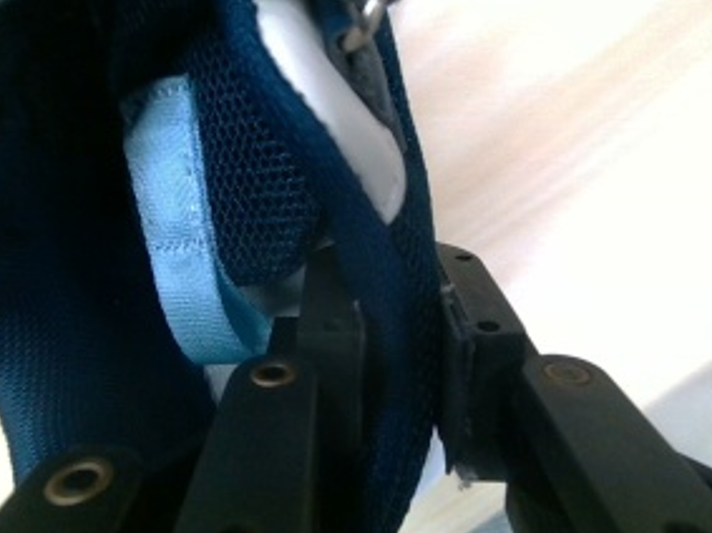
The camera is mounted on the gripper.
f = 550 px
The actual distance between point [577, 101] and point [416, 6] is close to 2.2 in.
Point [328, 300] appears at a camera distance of 3.4 in.
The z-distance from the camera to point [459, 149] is 6.5 in.
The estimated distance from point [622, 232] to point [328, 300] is 5.0 in.
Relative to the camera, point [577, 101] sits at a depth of 6.5 in.
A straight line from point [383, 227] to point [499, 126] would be 3.9 in long.
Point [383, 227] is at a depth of 3.1 in.
